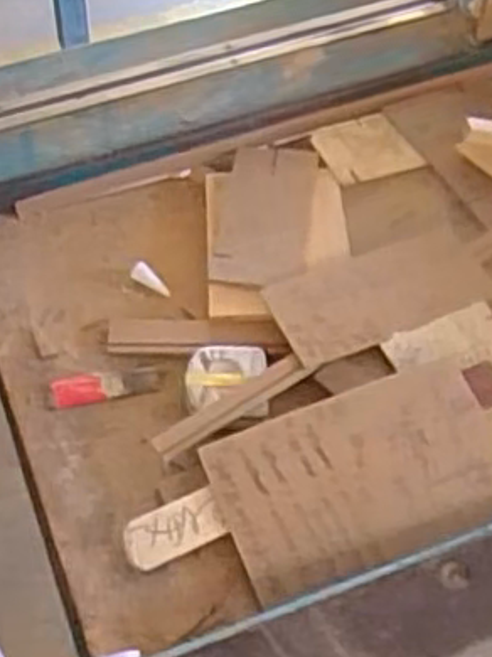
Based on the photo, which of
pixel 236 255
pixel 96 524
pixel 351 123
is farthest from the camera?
pixel 351 123

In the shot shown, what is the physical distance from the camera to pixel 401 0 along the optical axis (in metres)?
0.89

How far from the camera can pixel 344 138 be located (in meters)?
0.81

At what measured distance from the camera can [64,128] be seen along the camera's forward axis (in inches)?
30.30

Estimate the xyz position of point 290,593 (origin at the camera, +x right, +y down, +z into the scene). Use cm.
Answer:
(2.4, 14.8, 58.9)

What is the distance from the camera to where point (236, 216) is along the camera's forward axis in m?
0.75

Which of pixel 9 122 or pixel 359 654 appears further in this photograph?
pixel 9 122

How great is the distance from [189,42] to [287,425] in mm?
364

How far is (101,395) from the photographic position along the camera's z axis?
2.177ft

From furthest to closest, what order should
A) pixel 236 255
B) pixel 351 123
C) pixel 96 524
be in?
pixel 351 123 → pixel 236 255 → pixel 96 524

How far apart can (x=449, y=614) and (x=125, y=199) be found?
387 millimetres

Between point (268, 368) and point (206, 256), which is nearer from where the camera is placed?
point (268, 368)

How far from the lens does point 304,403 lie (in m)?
0.65

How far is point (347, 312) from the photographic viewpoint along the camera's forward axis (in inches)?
27.22

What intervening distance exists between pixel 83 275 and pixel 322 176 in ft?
0.68

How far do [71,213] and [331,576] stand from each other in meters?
0.34

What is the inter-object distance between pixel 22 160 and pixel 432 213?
1.033 feet

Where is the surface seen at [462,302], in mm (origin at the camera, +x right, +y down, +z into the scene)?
(148, -19, 708)

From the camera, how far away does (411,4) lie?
2.901 feet

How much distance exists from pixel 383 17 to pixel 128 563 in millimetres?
529

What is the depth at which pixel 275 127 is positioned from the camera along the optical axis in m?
0.81

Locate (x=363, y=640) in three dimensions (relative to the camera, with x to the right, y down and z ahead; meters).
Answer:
(0.059, 0.159, 0.544)

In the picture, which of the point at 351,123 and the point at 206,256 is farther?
the point at 351,123
